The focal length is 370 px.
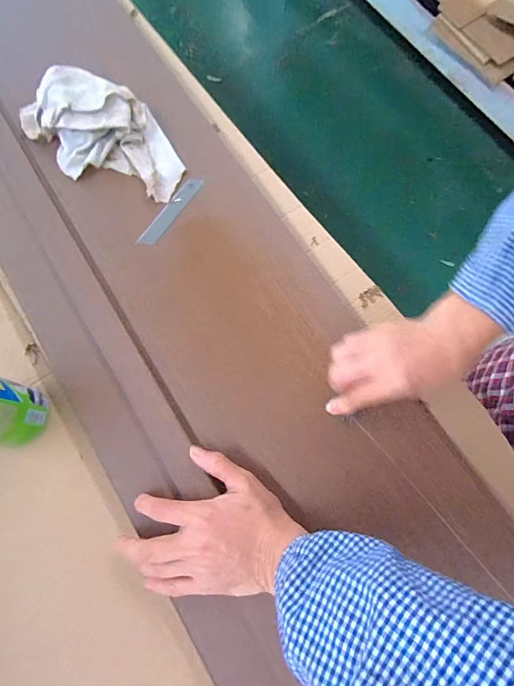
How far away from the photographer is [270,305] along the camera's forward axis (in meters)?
0.388

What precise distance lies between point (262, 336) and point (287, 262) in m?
0.086

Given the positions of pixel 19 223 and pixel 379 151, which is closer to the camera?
pixel 19 223

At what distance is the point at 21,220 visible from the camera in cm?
40.9

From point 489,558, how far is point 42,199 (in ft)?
1.889

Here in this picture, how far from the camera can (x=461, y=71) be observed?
4.170 ft

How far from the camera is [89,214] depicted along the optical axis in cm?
41.2

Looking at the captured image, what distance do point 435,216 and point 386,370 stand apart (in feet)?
4.754

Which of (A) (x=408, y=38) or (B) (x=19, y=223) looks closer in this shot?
(B) (x=19, y=223)

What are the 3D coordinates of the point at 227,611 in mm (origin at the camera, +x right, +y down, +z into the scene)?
(-26, 239, 325)

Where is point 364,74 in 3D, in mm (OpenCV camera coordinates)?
(478, -1188, 1618)

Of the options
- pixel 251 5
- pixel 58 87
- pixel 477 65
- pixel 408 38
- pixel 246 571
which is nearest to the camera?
pixel 246 571

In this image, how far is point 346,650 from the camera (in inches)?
8.21

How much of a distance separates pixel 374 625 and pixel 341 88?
79.39 inches

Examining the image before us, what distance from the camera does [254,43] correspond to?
65.42 inches

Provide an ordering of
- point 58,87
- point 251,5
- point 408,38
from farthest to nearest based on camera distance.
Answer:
point 251,5
point 408,38
point 58,87

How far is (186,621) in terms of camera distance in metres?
0.313

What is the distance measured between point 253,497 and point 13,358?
31.3 centimetres

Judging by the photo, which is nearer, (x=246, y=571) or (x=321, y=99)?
(x=246, y=571)

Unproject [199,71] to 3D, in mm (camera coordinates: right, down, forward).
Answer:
(-265, -1242, 1673)

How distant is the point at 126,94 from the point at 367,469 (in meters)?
0.468

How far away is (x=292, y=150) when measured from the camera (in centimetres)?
185.6

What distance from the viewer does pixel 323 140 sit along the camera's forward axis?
180.5 cm
